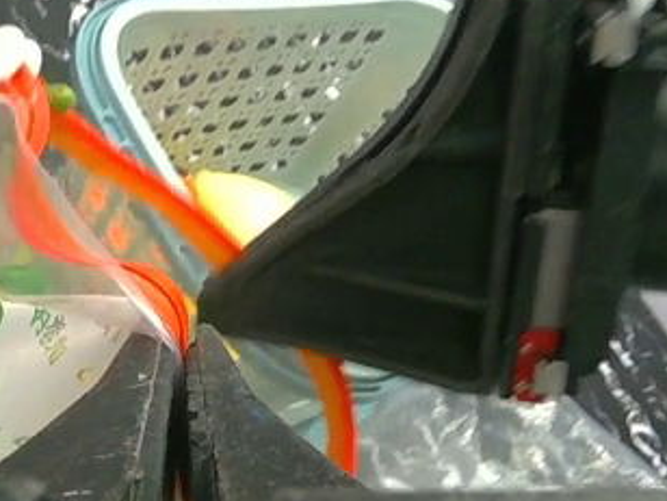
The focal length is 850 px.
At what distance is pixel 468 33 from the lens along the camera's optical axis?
7.71 inches

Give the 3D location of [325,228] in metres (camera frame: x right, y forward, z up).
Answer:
(-0.003, 0.220, 0.006)

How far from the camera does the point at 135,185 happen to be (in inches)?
8.80

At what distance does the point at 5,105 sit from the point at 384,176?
93 mm

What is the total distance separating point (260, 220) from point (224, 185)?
0.091 feet

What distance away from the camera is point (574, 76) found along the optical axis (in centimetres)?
19.3

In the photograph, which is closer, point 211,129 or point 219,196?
point 219,196

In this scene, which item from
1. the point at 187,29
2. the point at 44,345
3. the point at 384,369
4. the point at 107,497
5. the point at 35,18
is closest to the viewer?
the point at 107,497

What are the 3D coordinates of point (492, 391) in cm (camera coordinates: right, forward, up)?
(3.8, 21.7, -3.4)

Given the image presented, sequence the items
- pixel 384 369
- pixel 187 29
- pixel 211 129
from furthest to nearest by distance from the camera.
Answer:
pixel 211 129 > pixel 187 29 > pixel 384 369

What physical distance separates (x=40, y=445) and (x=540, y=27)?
0.140m

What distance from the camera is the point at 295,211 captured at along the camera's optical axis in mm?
229

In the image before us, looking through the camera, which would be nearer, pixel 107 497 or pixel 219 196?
pixel 107 497

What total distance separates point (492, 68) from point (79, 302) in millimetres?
105

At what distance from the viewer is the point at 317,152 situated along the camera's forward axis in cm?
59.2

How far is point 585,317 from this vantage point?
20.0 centimetres

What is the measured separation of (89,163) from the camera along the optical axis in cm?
21.9

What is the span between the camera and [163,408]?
10.4 centimetres

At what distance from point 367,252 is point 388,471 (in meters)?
0.336

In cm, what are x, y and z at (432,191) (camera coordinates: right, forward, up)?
(2.3, 21.0, 1.4)

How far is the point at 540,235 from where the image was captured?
19.7 cm

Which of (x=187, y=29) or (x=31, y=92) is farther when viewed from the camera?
(x=187, y=29)

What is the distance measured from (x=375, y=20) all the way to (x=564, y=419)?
28.7 centimetres
